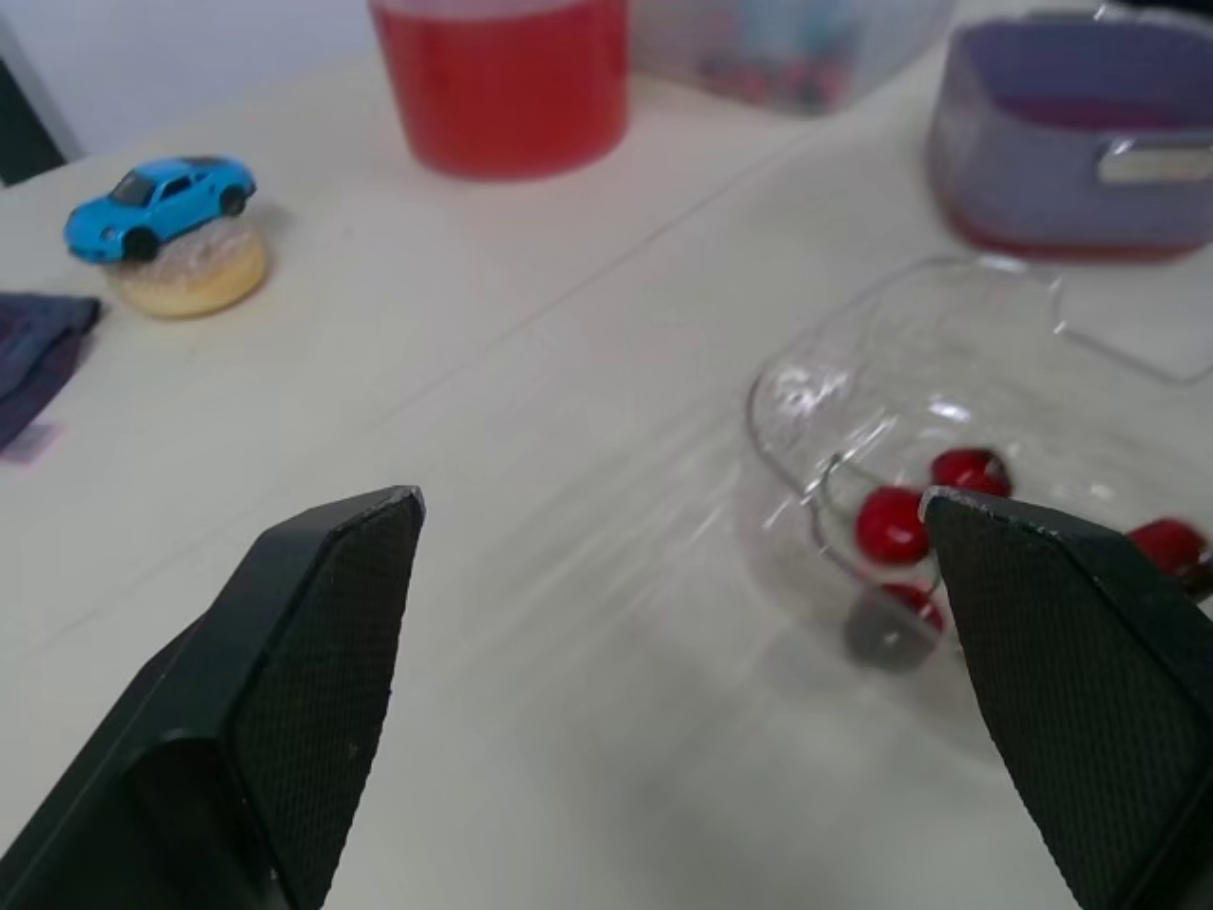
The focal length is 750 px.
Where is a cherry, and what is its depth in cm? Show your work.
Pixel: (891, 535)
Endpoints: (891, 488), (891, 564)
Span in the image = 564 − 488 = 76 px
Physical span ≈ 2.8 cm
Distance = focal length × physical span ÷ span in the image = 750 × 2.8 ÷ 76 = 27.6 cm
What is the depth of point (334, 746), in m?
0.071
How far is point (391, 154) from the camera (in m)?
0.524
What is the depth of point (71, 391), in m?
0.368
